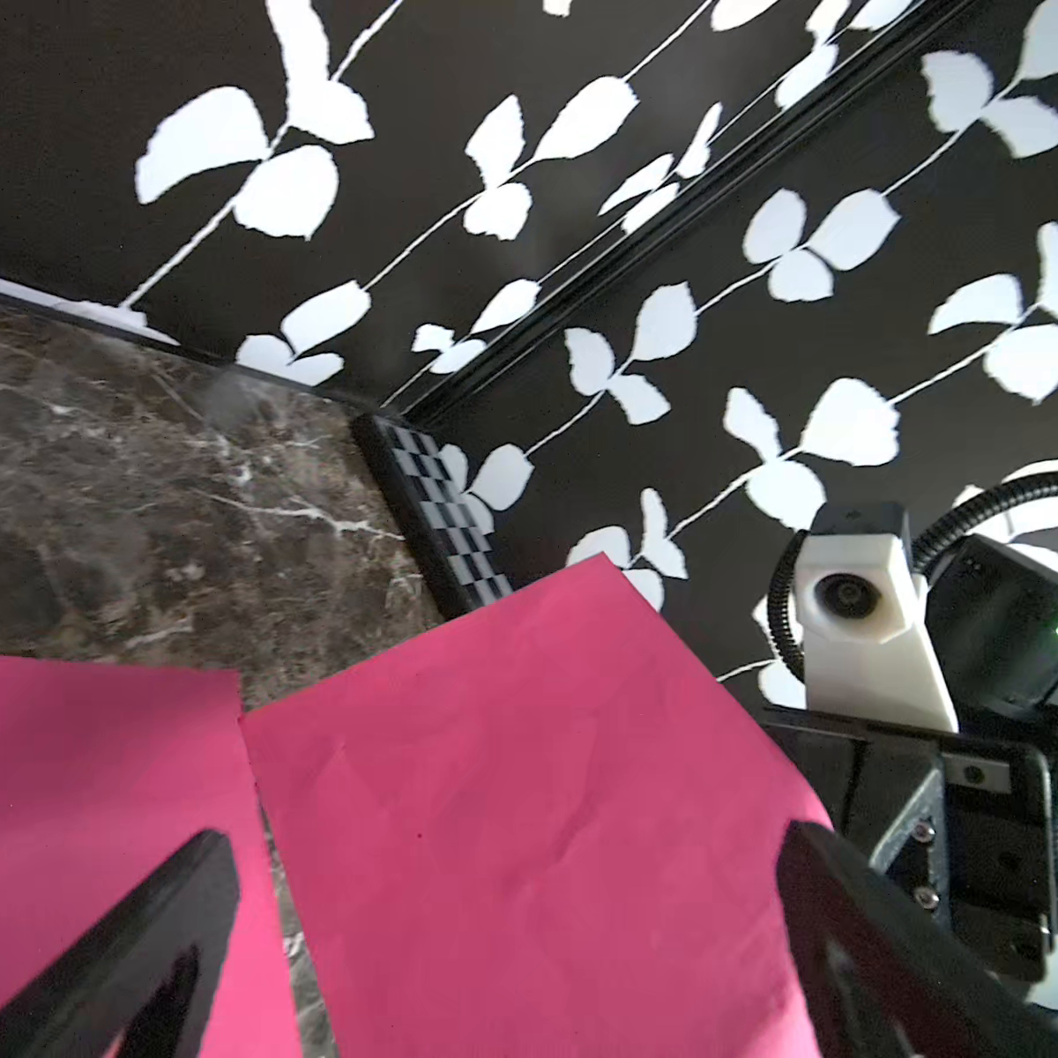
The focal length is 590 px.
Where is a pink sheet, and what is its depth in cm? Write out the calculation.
Location: (529, 799)
Edges: (304, 932), (800, 777)
Apparent size = √((800 − 304)² + (932 − 777)²) = 520 px
Real size ≈ 13.7 cm
Depth = focal length × real size / apparent size = 590 × 13.7 / 520 = 15.5 cm
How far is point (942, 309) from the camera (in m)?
0.694
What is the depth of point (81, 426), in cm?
34.6
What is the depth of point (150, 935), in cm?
7.3
